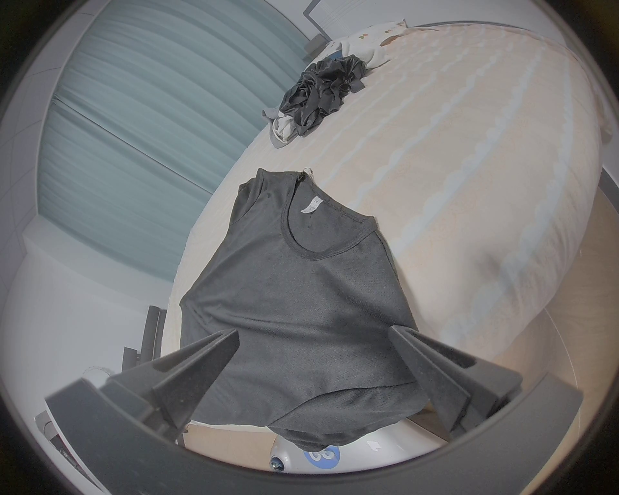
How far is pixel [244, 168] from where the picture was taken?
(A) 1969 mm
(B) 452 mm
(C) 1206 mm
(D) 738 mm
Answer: (D)
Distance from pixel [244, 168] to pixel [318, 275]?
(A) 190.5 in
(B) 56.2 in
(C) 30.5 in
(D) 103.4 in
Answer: (C)
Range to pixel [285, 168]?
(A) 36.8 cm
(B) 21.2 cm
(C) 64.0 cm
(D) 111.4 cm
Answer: (A)
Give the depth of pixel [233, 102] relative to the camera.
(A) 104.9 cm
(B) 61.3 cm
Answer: (A)
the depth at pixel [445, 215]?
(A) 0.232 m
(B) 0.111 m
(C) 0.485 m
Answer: (B)
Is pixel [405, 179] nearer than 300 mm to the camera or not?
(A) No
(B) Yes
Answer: (B)
